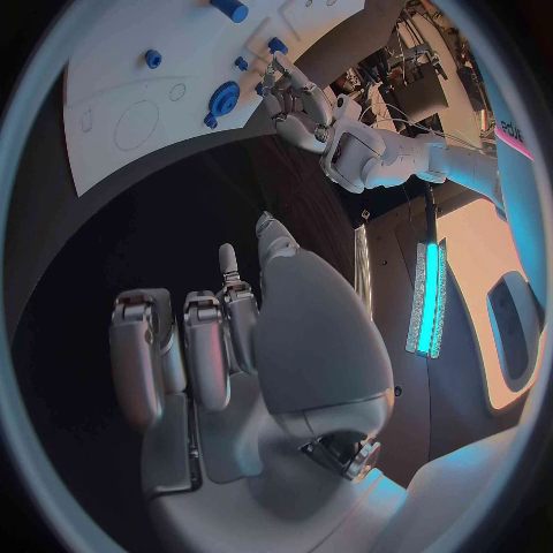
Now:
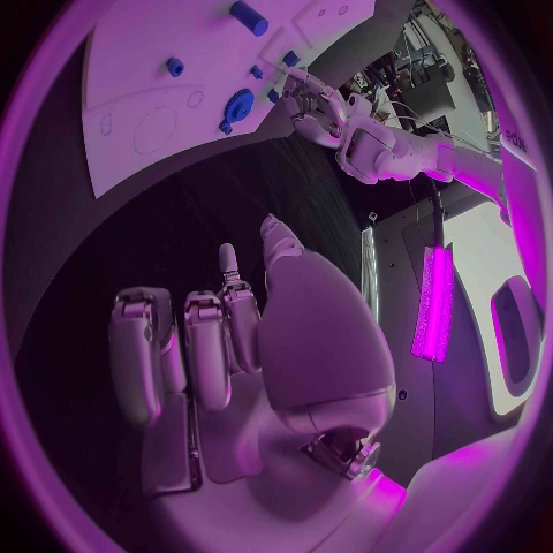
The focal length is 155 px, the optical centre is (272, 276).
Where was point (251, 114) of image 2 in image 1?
[237, 108]
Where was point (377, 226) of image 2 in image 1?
[369, 224]
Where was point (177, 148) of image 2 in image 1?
[161, 143]
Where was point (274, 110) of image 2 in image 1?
[263, 104]
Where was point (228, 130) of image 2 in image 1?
[213, 124]
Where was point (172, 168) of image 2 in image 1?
[157, 165]
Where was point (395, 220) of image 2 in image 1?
[388, 218]
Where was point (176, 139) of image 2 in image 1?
[159, 134]
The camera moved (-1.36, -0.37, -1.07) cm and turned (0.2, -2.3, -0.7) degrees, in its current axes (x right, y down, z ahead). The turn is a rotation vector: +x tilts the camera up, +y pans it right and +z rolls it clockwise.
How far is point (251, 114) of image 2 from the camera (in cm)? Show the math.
Match in image 1: (237, 108)
Lens distortion: too large to triangulate
Depth by eye ≈ 28.0 cm
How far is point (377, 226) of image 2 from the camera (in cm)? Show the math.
Match in image 1: (369, 224)
Lens distortion: too large to triangulate
Depth by eye ≈ 260.4 cm
